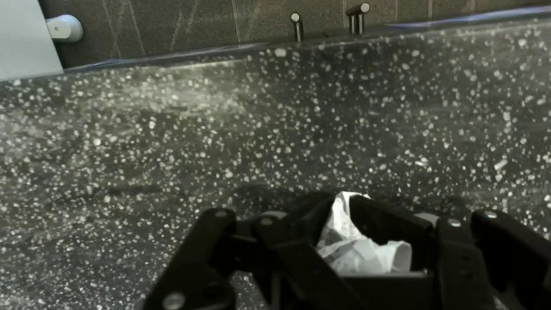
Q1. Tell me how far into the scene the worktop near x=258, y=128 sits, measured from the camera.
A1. 145 millimeters.

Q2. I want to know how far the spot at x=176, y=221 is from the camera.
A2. 170 millimeters.

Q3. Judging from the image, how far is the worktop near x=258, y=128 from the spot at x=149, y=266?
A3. 108 millimeters.

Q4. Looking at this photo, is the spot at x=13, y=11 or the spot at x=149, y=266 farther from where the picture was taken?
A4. The spot at x=13, y=11.

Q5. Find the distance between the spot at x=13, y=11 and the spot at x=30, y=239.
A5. 990 millimeters.

